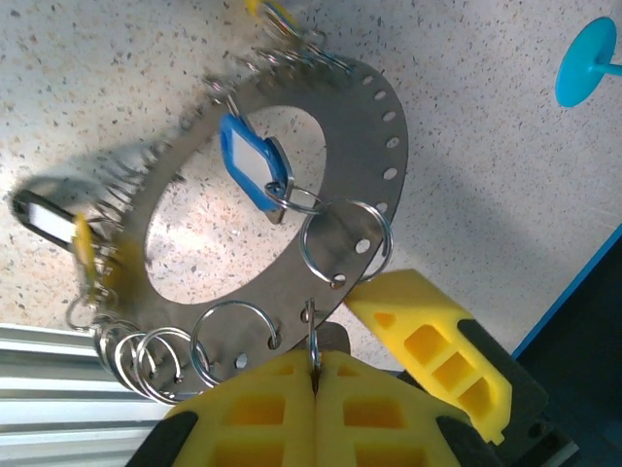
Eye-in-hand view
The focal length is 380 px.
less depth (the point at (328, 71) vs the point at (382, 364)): point at (328, 71)
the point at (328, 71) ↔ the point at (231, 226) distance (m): 0.111
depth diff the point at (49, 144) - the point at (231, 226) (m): -0.070
